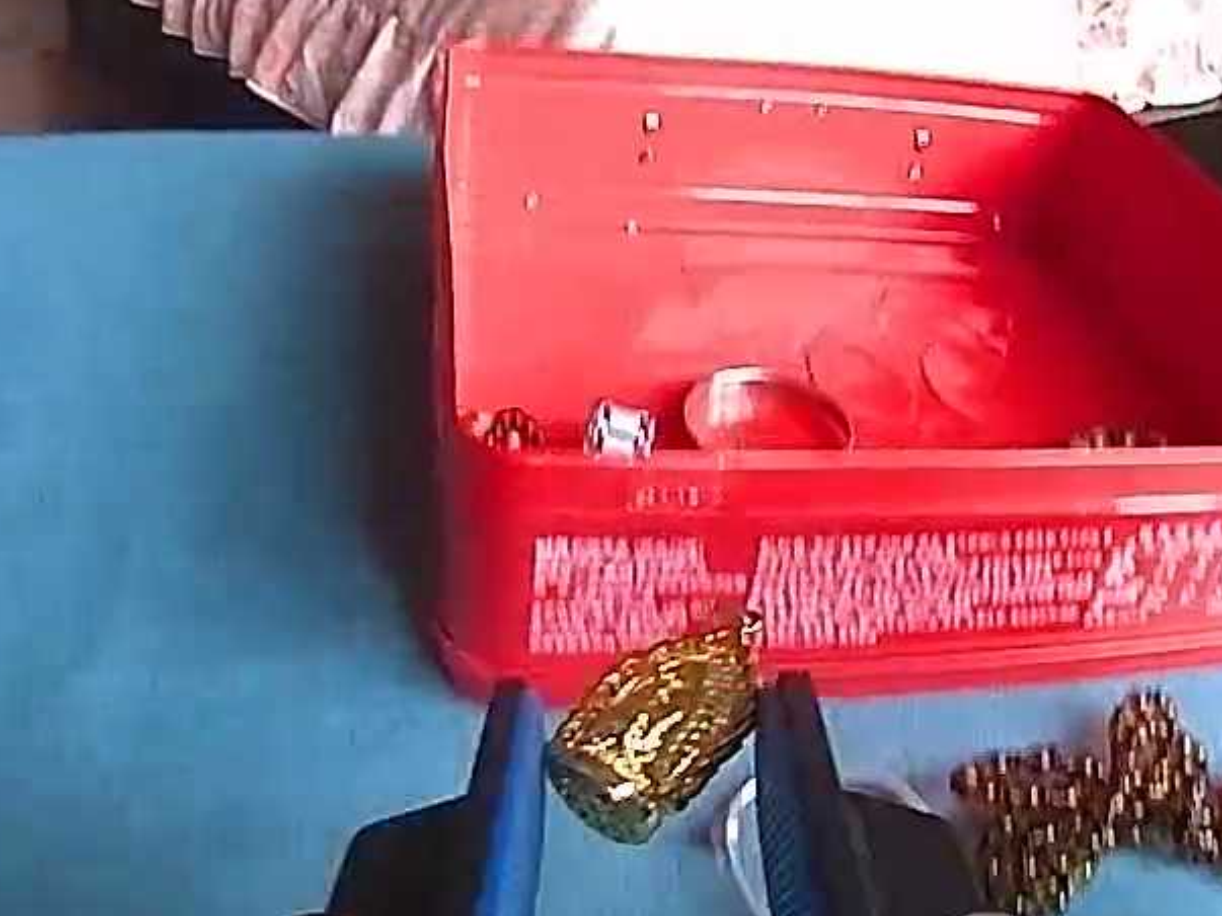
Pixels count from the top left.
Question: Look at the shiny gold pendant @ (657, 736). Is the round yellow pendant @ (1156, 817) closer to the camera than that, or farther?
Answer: Farther

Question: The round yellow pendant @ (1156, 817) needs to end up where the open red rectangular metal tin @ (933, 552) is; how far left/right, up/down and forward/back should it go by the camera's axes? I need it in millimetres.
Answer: 50 mm to the left; 58 mm up; 11 mm forward

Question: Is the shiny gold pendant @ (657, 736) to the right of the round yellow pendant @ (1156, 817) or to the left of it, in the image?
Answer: Left

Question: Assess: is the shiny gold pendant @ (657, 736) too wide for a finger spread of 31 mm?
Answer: No

